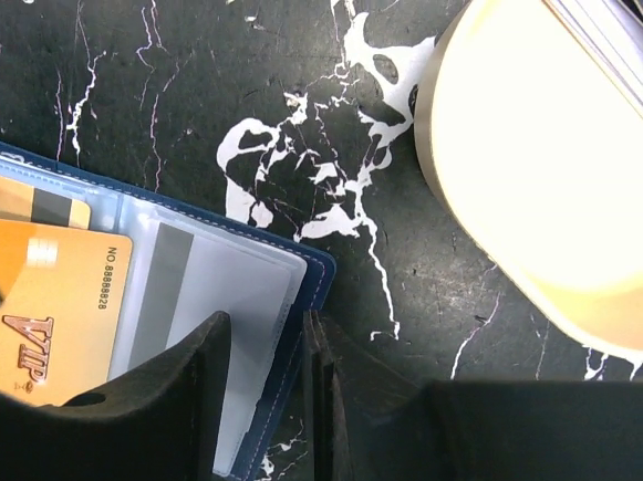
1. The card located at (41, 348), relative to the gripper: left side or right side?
Left
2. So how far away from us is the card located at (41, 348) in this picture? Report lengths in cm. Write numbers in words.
Fifteen centimetres
